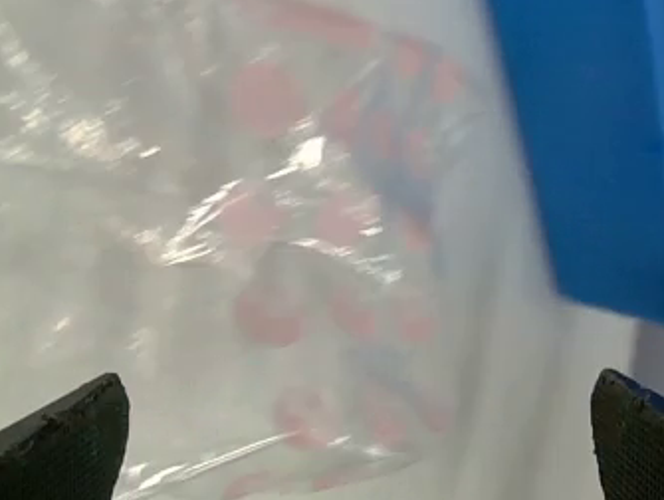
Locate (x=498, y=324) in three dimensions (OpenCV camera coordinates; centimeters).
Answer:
(12.7, 5.6, 59.2)

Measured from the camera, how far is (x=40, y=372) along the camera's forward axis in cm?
30.4

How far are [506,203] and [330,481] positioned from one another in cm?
25.6

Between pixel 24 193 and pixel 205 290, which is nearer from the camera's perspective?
pixel 24 193

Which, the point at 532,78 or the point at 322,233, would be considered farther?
the point at 532,78

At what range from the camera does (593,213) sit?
1.893 ft

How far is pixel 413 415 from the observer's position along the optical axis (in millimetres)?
508

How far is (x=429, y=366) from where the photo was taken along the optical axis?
0.52m

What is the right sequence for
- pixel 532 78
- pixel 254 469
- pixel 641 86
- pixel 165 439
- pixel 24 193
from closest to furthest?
1. pixel 24 193
2. pixel 165 439
3. pixel 254 469
4. pixel 641 86
5. pixel 532 78

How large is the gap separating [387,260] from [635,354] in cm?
51.8

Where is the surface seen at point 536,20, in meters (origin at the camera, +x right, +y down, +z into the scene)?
(0.137, -0.154, 0.523)

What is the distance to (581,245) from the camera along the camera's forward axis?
0.60m

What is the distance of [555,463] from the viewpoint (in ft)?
2.30

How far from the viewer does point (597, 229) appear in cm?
58.3

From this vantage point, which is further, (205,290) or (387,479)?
(387,479)

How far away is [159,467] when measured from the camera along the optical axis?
351 millimetres

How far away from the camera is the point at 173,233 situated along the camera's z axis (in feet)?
1.15

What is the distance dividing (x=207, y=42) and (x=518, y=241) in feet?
1.10

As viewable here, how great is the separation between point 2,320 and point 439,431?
0.33 metres

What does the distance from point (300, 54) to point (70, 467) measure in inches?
12.34

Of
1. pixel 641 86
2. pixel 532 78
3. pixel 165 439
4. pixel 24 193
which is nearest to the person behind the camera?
pixel 24 193

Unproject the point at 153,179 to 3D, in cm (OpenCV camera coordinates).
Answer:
(-7.6, -3.1, 33.9)

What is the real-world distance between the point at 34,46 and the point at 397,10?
23.6cm
